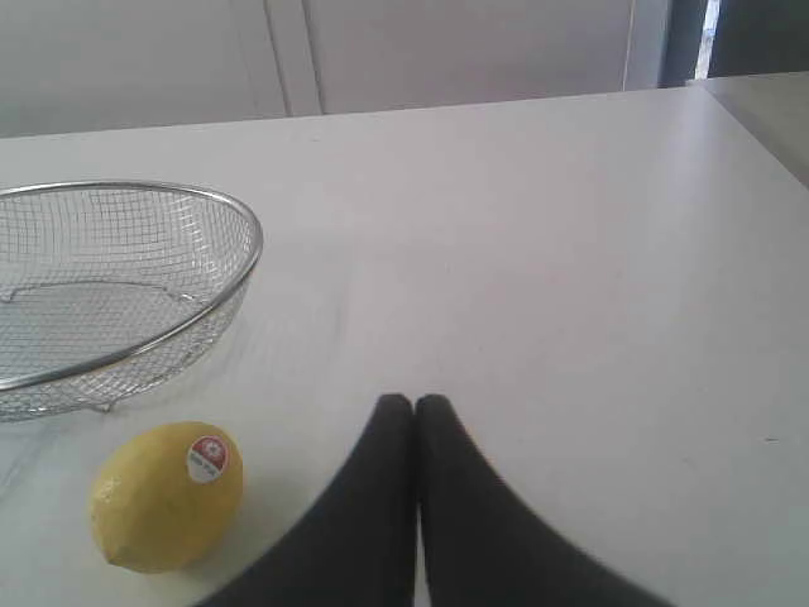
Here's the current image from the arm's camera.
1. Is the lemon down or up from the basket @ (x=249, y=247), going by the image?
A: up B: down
B
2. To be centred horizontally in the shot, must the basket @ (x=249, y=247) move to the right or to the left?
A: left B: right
B
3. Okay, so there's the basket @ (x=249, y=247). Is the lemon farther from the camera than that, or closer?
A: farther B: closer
B
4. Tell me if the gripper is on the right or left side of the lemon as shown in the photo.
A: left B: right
B
